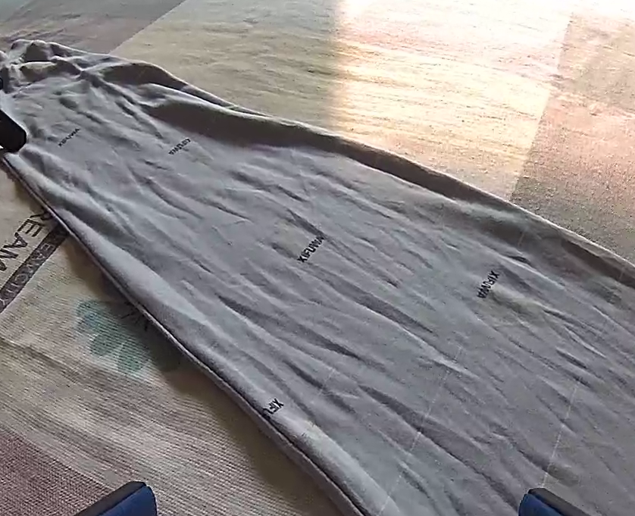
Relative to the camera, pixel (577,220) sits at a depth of 0.280 m.
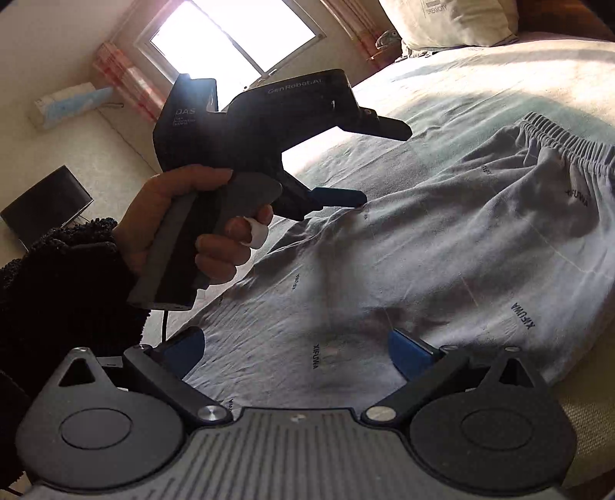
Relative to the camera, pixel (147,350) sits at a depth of 0.090 m.
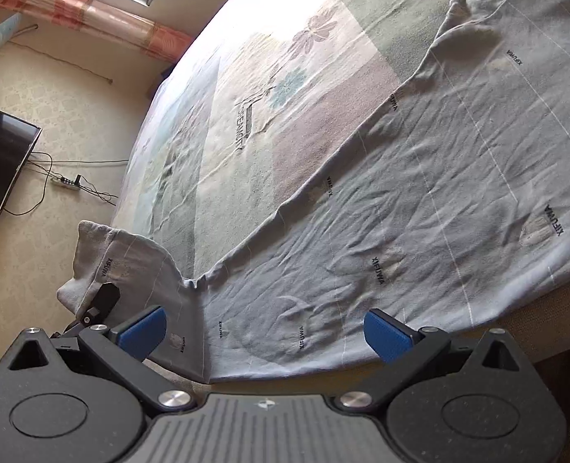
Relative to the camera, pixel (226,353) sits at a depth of 0.298 m.
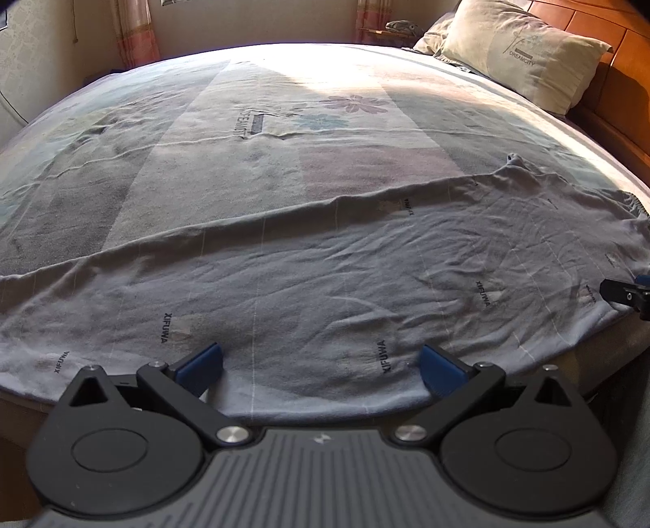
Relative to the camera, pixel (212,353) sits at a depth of 0.130 m.
